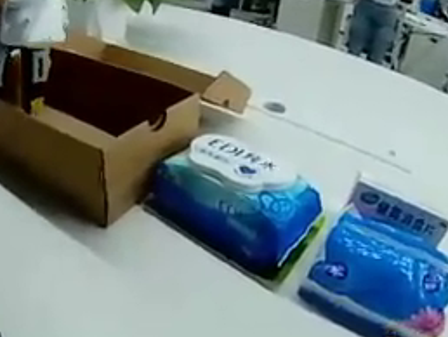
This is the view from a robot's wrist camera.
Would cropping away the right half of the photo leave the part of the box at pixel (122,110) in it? yes
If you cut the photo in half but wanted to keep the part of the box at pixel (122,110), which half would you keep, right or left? left
